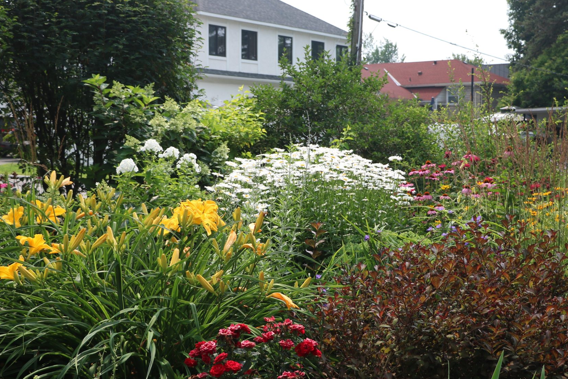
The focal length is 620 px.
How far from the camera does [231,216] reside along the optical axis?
528 cm

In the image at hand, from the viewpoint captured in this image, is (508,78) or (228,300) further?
(508,78)

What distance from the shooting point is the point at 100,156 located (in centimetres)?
868

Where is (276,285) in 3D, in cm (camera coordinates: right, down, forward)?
(-4, 49, 313)

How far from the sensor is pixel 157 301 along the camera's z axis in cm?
291

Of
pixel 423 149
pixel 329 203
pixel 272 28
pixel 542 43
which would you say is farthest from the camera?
pixel 542 43

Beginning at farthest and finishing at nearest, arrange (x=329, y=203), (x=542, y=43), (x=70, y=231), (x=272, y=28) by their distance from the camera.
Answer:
(x=542, y=43) → (x=272, y=28) → (x=329, y=203) → (x=70, y=231)

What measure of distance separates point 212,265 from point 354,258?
163 cm

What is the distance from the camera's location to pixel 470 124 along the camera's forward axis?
8173 millimetres

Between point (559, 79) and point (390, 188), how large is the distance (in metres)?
35.0

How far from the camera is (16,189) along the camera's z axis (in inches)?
246

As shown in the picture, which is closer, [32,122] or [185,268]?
[185,268]

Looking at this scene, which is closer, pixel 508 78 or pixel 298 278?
pixel 298 278

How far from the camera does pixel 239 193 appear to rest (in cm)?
604

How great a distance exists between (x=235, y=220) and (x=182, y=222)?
61cm

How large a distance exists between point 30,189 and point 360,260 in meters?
2.28

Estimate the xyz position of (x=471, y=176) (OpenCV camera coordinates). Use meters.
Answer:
(1.96, -0.14, 6.43)

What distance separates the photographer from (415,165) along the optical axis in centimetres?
976

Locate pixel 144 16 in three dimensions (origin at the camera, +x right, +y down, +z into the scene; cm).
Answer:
(-200, -247, 890)

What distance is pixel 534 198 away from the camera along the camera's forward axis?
5.64 meters

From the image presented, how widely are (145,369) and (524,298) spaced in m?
1.81

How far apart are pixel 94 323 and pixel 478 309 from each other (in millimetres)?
1749

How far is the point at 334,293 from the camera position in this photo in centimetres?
335
